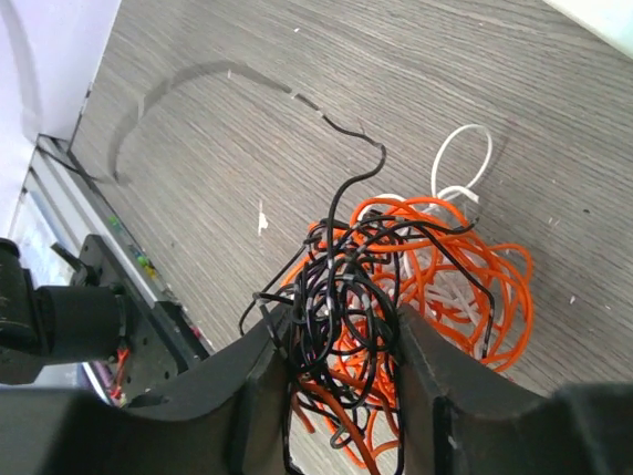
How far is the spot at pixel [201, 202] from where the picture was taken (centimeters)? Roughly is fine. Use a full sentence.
In this image, the depth of the spot at pixel [201, 202] is roughly 37 cm.

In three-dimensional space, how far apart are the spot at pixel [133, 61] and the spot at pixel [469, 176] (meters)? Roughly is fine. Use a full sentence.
As the crow flies, the spot at pixel [133, 61] to the spot at pixel [469, 176] is 0.37 m.

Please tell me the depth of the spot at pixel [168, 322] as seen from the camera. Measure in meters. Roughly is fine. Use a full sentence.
The camera is separated from the spot at pixel [168, 322] by 0.38 m.

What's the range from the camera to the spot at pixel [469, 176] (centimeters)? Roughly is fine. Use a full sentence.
The distance from the camera to the spot at pixel [469, 176] is 23 cm.

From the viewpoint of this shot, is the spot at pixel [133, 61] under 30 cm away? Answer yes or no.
no

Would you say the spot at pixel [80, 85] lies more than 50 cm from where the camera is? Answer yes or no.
yes

